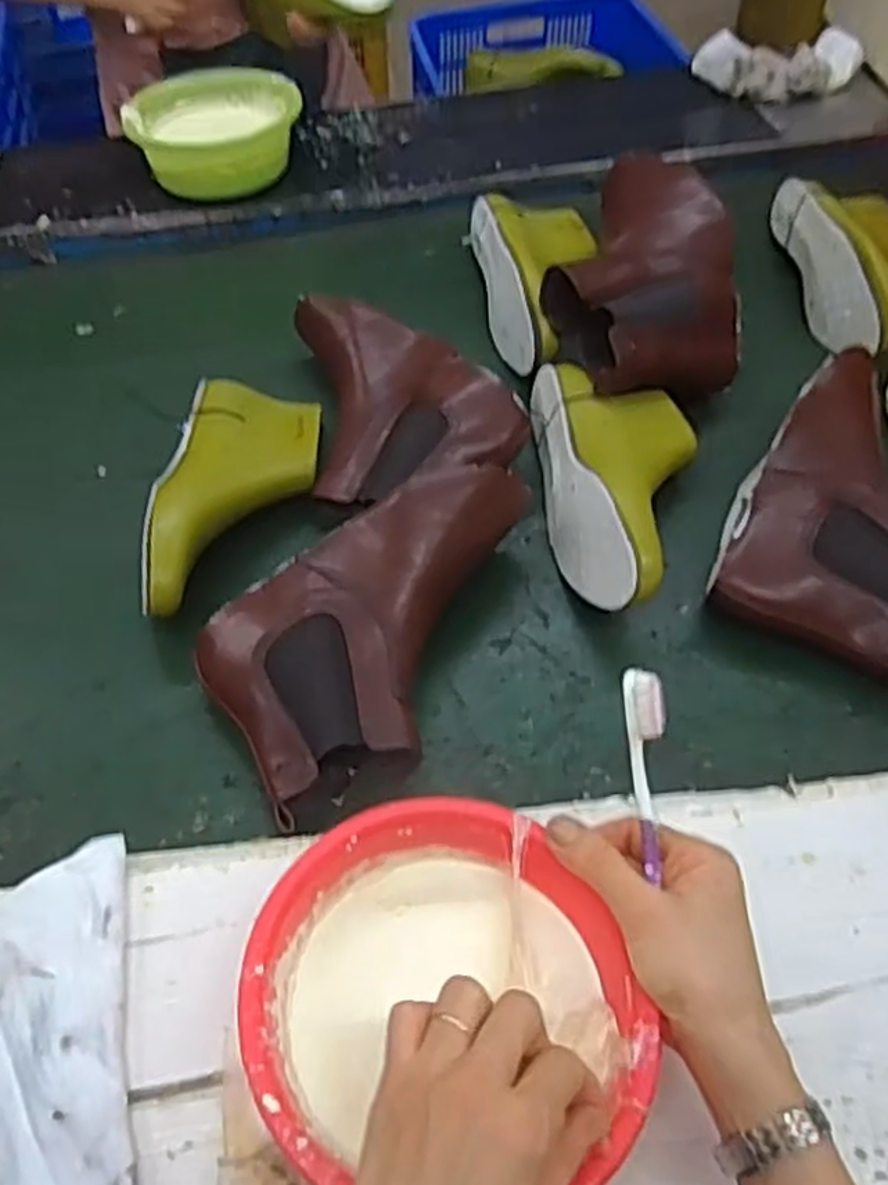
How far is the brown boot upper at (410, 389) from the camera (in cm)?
76.5
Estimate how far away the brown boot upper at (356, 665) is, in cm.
62.2
